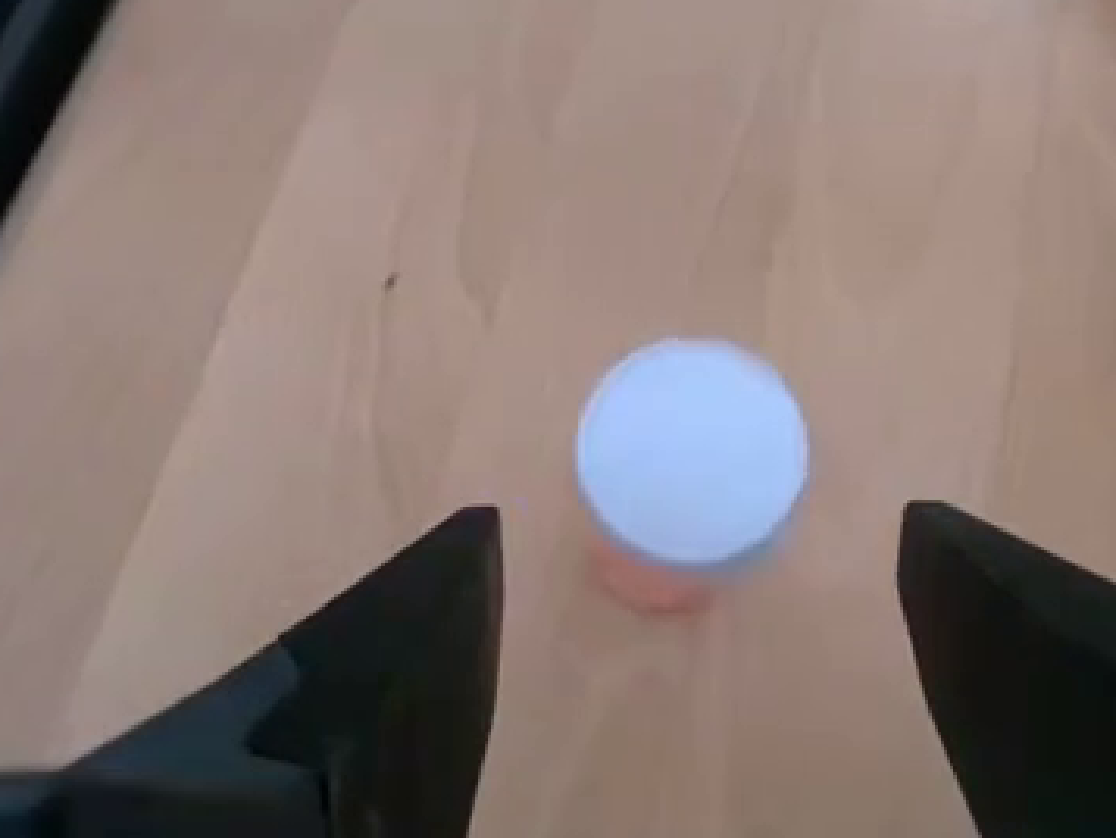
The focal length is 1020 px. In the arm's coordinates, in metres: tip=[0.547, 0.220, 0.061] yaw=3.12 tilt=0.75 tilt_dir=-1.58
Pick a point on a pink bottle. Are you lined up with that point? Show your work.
Pink bottle: pixel (692, 467)
Going straight down, the gripper lands at: (718, 558)
Gap right in the image ~ -0.003 m
Gap up in the image ~ 0.010 m
Image right, in the arm's axes = (cos(yaw), sin(yaw)) = (cos(3.12), sin(3.12)) = (-1.000, 0.022)
Image up, in the arm's axes = (-sin(yaw), cos(yaw)) = (-0.022, -1.000)
Move = gap right * image right + gap up * image up = -0.003 * (-1.000, 0.022) + 0.010 * (-0.022, -1.000) = (0.003, -0.010) m
Goal = tip + move = (0.547, 0.220) + (0.003, -0.010) = (0.550, 0.210) m
Length of the move = sqrt(0.003**2 + (-0.010)**2) = 0.010 m
Lined up (within 0.02 m)? 0.010 < 0.02, so yes
